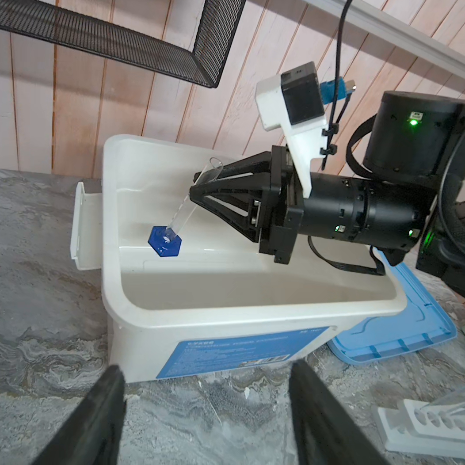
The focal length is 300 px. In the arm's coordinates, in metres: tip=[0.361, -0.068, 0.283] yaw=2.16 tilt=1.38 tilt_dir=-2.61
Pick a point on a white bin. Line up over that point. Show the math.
White bin: at (210, 313)
Spot straight below the gripper: below the picture
Error right in the picture ≈ 0.037 m
Error up in the picture ≈ 0.092 m
Picture right, in the arm's axes = (cos(yaw), sin(yaw)) = (cos(2.16), sin(2.16)) = (-0.556, 0.831)
Picture up, in the arm's axes = (-sin(yaw), cos(yaw)) = (-0.831, -0.556)
Move = error right · picture right + error up · picture up = 0.037 · (-0.556, 0.831) + 0.092 · (-0.831, -0.556) = (-0.097, -0.020) m
New position = tip + move = (0.361, -0.068) + (-0.097, -0.020) = (0.264, -0.088) m
Distance to move = √((-0.097)² + (-0.020)²) = 0.099 m
Already lined up (within 0.02 m)? 0.099 ≥ 0.02, so no
